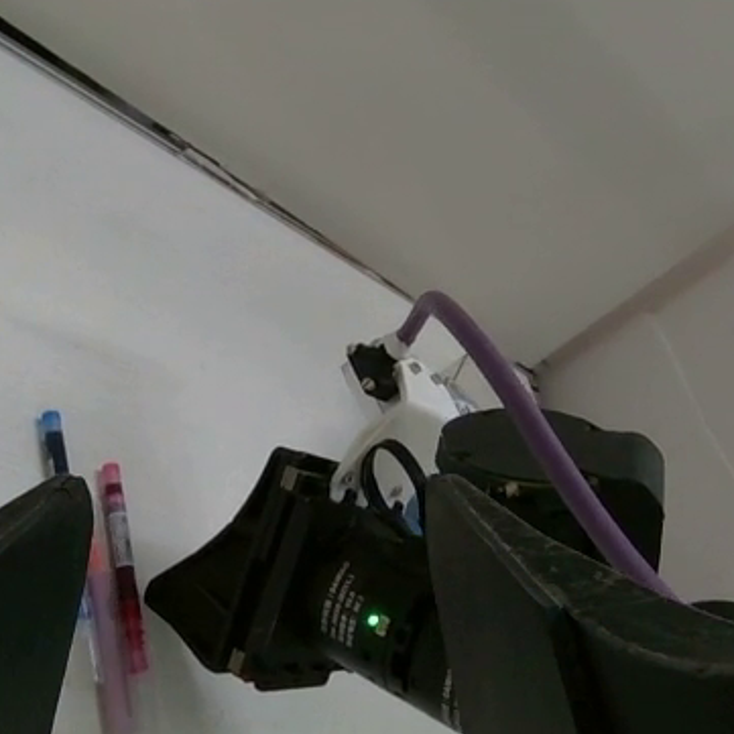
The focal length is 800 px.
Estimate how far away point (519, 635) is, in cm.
8.9
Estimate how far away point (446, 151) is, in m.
0.743
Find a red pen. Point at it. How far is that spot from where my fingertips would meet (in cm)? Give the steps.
Where the fingertips would meet: pixel (254, 490), depth ≈ 14.9 cm
Red pen: pixel (110, 478), depth ≈ 41.6 cm
Forward = object depth - fingertip depth = 41.6 - 14.9 = 26.7 cm
Right of the fingertips ≈ -8.6 cm
Down from the fingertips ≈ 2.3 cm
Total distance = sqrt(forward^2 + right^2 + down^2) = sqrt(26.7^2 + (-8.6)^2 + 2.3^2) = 28.1 cm
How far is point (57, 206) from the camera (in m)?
0.513
